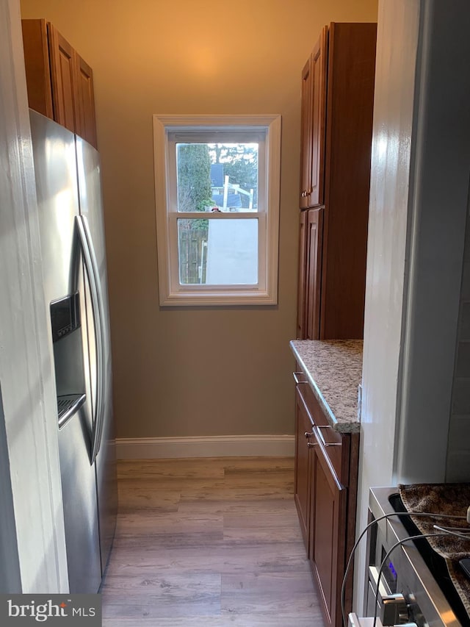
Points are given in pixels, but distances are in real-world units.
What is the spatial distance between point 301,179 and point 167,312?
119cm

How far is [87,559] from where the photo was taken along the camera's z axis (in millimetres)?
1722

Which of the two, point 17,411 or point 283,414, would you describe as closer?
point 17,411

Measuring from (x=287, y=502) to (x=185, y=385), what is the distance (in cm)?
98

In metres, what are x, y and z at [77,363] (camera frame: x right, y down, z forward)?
(-0.60, 0.19, 1.69)

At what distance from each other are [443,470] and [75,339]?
1.28m

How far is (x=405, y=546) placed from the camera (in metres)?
0.85

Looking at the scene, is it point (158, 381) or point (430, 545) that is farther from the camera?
point (158, 381)

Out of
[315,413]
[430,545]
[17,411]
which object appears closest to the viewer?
[430,545]

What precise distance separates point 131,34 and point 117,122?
493 mm

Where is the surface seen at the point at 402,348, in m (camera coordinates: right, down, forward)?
(0.38, 0.08, 1.01)

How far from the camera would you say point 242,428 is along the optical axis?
307 centimetres

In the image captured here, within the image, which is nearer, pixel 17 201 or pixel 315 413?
pixel 17 201

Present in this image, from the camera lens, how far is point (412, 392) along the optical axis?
1.01 meters

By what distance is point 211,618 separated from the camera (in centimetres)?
181

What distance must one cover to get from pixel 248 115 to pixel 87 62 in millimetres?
982

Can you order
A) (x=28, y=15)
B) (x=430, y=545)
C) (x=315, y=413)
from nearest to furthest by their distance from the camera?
(x=430, y=545), (x=315, y=413), (x=28, y=15)

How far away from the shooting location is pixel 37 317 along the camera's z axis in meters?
1.20

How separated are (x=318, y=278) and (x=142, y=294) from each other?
1215mm

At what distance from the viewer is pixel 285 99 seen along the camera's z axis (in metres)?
2.68

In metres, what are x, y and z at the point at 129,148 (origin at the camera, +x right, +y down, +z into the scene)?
(-0.64, -1.00, 2.70)

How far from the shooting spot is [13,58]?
3.47 feet

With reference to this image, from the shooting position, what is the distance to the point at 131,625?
179 cm
